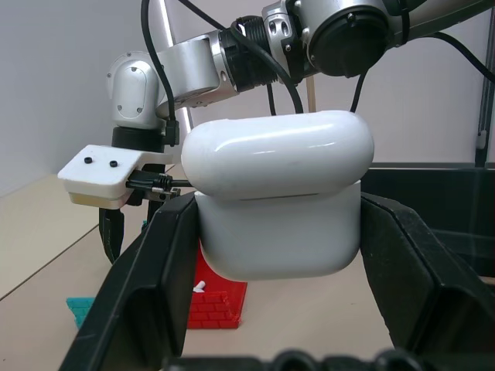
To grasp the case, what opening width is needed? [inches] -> 1.9
